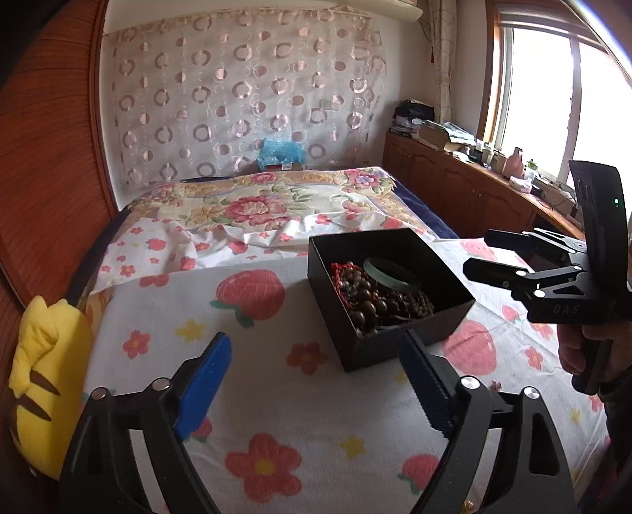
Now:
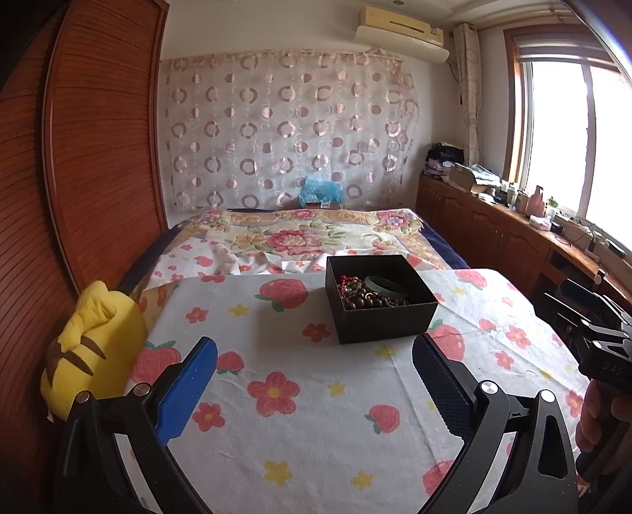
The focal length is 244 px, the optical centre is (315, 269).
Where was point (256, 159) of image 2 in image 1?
[211, 124]
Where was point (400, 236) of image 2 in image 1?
[372, 196]
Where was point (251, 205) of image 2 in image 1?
[207, 174]
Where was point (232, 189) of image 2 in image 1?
[186, 159]
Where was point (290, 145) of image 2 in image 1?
[247, 106]
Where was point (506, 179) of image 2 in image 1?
[481, 138]
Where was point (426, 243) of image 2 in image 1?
[401, 203]
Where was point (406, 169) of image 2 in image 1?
[372, 127]
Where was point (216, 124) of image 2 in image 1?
[166, 92]
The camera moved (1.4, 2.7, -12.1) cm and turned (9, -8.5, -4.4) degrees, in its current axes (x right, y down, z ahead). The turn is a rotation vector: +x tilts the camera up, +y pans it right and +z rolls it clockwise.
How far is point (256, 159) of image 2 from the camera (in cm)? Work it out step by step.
Same point in image 1: (211, 124)
Lens distortion: too large to triangulate
Depth ≈ 186.8 cm
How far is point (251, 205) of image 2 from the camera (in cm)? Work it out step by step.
Same point in image 1: (207, 174)
Lens distortion: too large to triangulate
Depth ≈ 207.4 cm
